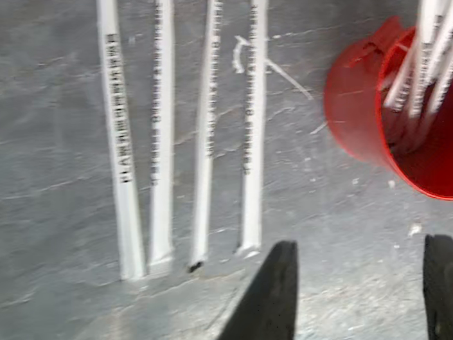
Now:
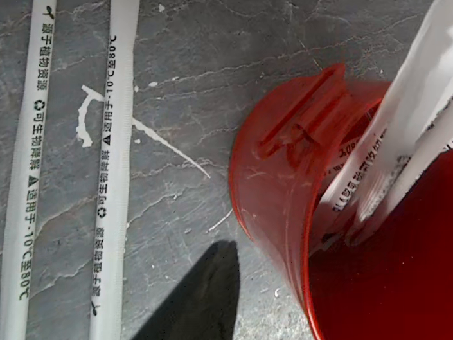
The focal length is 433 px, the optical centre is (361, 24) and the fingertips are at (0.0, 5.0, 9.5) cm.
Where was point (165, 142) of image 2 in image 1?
[284, 74]
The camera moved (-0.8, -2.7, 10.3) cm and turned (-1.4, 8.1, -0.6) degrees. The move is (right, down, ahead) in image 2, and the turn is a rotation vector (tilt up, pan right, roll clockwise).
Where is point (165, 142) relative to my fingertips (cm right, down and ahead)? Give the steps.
Same point in image 1: (284, 74)
Lens distortion: small
Without the rotation = (284, 74) rotated by (1.4, -8.1, 0.6) degrees = (219, 64)
Shift in y = 64 − 142 = -78 px
Pixels from centre = 64 − 24 = 40 px
Depth = (focal length × move down − pixels from centre × move ahead) / shift = (433 × (-2.7) − 40 × 10.3) / (-78) = (-1169.1 − 412) / (-78) = -1581.1 / (-78) = 20.3 cm
Right of the camera ≈ -9.2 cm
Down from the camera ≈ 5.2 cm
From the fingertips = (right, down, depth) − fingertips = (-9.2, 5.2, 20.3) − (0.0, 5.0, 9.5) = (-9.2, 0.2, 10.8) cm
If I closed now, would that point be between the fingertips? no
